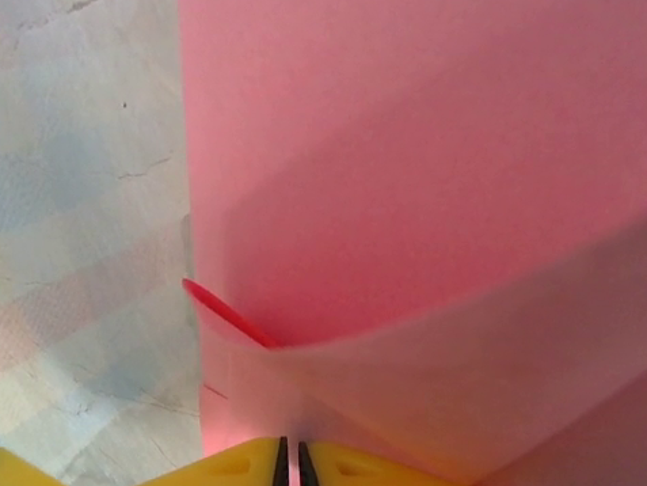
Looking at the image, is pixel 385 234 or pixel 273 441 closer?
pixel 385 234

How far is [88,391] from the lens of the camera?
147 millimetres

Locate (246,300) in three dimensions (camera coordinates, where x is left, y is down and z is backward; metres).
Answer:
(0.012, 0.009, -0.083)

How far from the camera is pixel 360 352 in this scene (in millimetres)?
71

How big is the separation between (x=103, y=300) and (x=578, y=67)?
105mm

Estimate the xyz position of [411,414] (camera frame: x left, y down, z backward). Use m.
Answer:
(-0.012, 0.023, -0.070)

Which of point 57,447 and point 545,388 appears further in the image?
point 57,447

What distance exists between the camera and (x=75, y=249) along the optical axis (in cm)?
11.5

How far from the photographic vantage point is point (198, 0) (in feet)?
0.215

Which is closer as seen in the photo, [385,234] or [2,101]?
[385,234]

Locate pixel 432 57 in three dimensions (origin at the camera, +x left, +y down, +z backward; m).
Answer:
(-0.010, -0.017, -0.051)

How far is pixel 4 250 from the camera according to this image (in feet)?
0.469

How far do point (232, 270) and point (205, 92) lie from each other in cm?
2.7

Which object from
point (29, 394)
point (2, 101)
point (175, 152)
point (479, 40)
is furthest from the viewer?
point (29, 394)

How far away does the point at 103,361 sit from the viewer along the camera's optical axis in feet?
0.432

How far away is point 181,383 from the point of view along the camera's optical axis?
0.111 metres

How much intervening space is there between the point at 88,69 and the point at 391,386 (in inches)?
2.70

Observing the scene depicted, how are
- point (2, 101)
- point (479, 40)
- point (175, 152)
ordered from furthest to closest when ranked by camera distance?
1. point (2, 101)
2. point (175, 152)
3. point (479, 40)

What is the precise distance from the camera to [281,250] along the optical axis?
0.242 ft

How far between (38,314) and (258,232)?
10.4 centimetres

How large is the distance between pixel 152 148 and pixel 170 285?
0.027 metres

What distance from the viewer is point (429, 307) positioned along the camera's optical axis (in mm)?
62

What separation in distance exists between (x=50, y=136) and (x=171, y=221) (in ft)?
0.116
